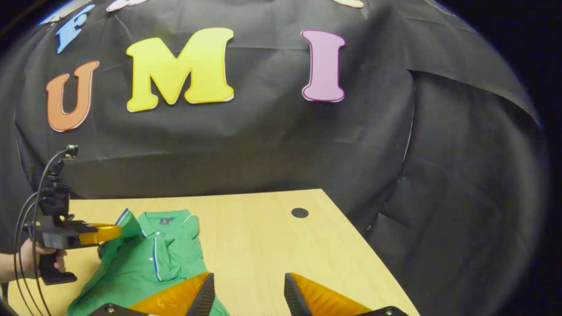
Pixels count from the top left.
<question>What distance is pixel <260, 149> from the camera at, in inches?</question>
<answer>25.4 inches</answer>
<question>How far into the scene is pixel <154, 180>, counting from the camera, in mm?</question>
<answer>588 millimetres</answer>
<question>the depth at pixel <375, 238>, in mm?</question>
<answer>826 millimetres</answer>
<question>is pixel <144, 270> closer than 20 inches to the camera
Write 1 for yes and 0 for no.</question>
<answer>1</answer>
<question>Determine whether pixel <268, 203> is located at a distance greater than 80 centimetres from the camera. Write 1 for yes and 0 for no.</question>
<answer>0</answer>
